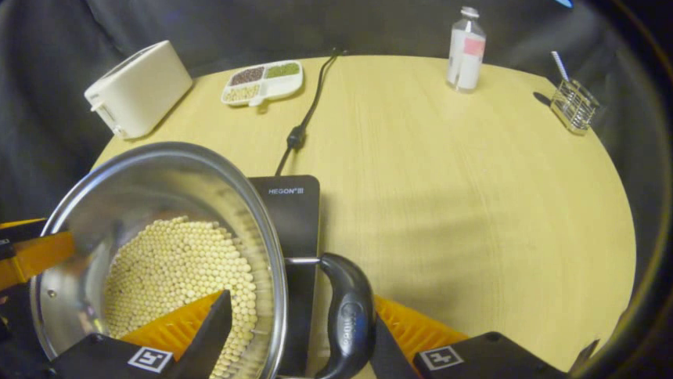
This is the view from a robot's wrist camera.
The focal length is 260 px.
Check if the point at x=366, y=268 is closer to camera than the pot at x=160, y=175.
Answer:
Nope
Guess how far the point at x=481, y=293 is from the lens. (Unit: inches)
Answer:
8.1
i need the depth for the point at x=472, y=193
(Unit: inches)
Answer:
10.9
